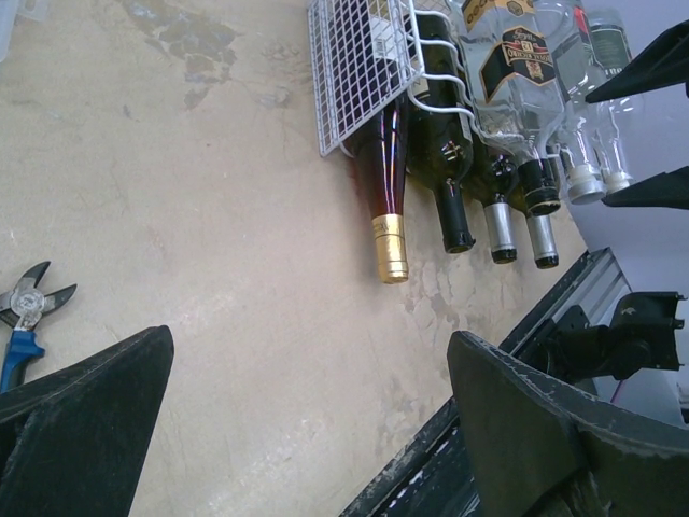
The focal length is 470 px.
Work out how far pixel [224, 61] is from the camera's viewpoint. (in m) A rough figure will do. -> approximately 0.45 m
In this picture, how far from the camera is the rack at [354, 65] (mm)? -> approximately 458 mm
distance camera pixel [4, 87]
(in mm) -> approximately 320 mm
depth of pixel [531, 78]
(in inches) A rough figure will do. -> approximately 17 in
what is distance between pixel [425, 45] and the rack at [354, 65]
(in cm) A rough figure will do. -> approximately 8 cm
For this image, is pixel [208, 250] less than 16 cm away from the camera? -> nope
